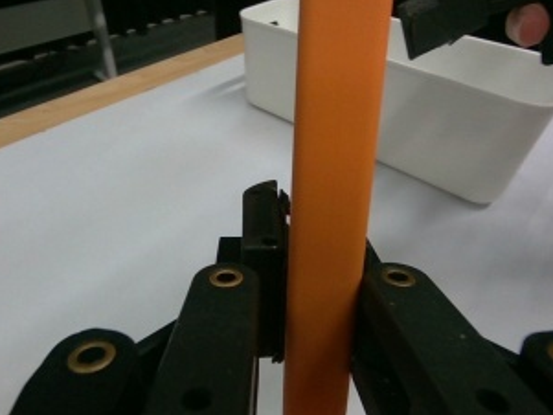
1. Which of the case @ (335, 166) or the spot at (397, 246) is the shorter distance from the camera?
the case @ (335, 166)
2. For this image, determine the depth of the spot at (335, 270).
~7.4 centimeters
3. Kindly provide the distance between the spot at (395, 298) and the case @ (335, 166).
~2.5 centimeters
